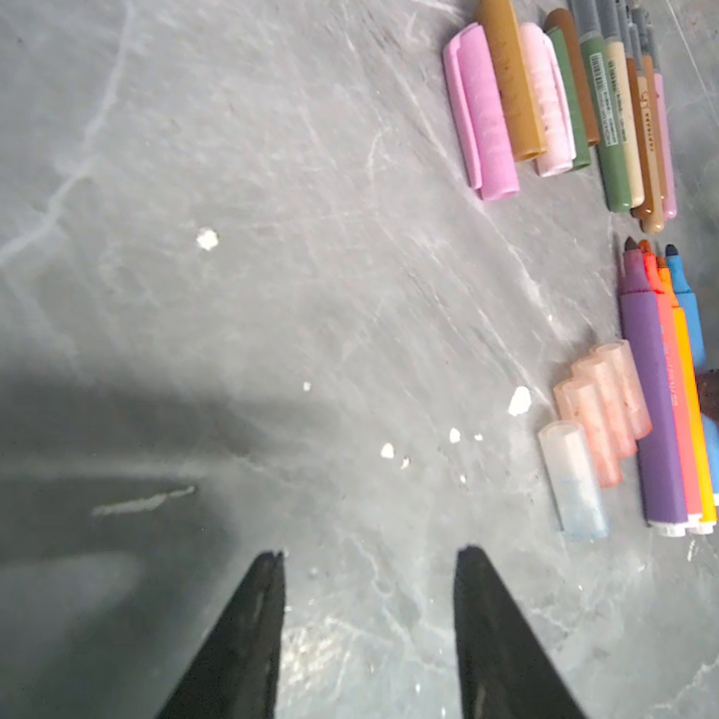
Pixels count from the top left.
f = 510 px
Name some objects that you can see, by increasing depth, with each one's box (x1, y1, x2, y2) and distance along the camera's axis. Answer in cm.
1. pink marker: [443, 24, 519, 202]; 17.8 cm
2. pink marker cap: [554, 377, 623, 488]; 18.7 cm
3. pink marker cap: [520, 22, 576, 176]; 20.6 cm
4. pink marker cap: [592, 340, 652, 440]; 20.7 cm
5. purple marker: [619, 239, 689, 537]; 22.4 cm

